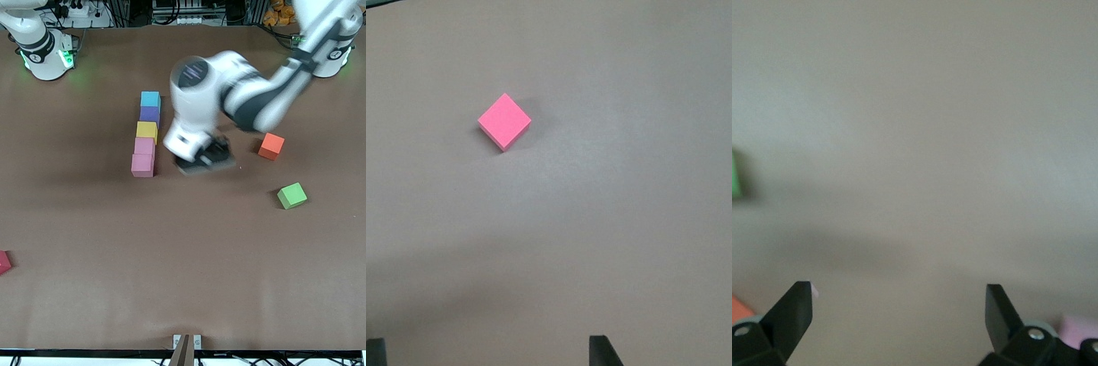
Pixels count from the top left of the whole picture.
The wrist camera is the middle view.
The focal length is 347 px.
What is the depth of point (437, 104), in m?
0.580
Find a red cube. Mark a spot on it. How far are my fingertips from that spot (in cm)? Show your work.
Where the fingertips would meet: pixel (489, 341), depth ≈ 16.4 cm
Red cube: pixel (505, 120), depth ≈ 52.3 cm
Forward = object depth − fingertip depth = 52.3 − 16.4 = 35.9 cm
Right of the fingertips ≈ 0.1 cm
Down from the fingertips ≈ -20.3 cm
Straight-line distance = √(forward² + right² + down²) = √(35.9² + 0.1² + (-20.3)²) = 41.2 cm
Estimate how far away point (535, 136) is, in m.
0.584
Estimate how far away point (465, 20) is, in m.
0.568
